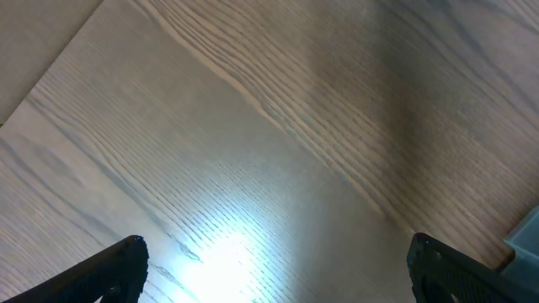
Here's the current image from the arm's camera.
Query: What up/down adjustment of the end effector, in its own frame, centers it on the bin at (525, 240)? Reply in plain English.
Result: Move the gripper 16.0 cm down.
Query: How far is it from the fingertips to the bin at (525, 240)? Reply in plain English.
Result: Estimated at 37.8 cm.
